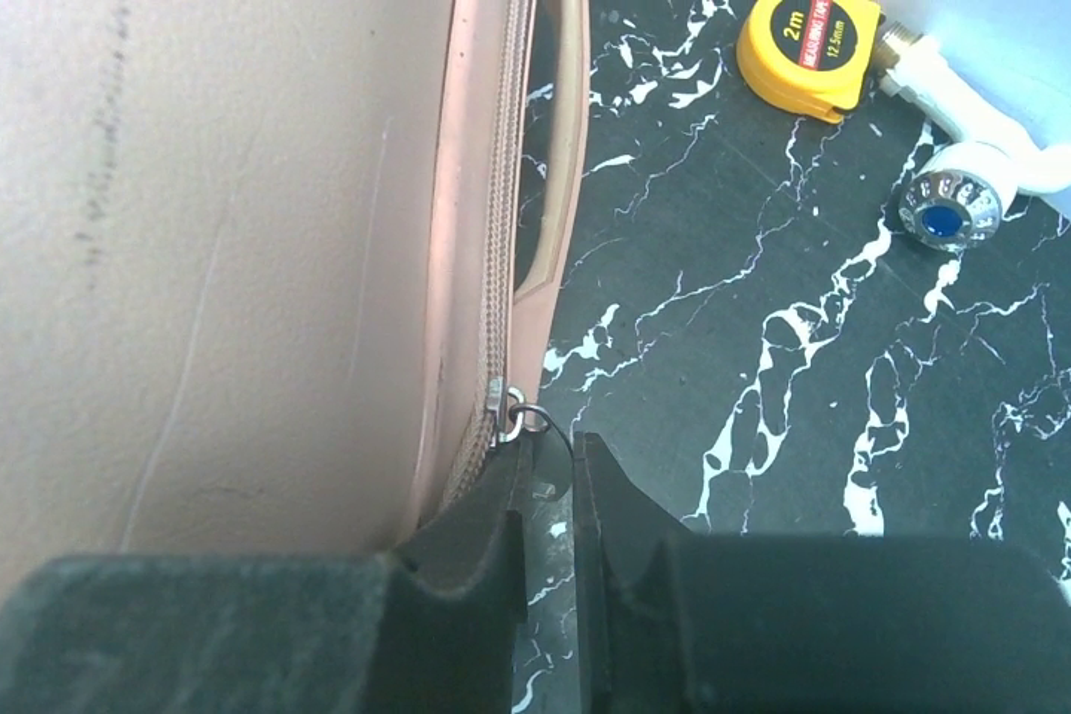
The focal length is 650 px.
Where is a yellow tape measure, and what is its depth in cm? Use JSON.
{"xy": [805, 45], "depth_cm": 27.7}
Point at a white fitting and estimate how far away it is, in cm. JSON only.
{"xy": [922, 81], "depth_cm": 28.1}
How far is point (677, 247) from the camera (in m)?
0.272
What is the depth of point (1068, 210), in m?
0.294
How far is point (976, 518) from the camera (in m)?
0.259
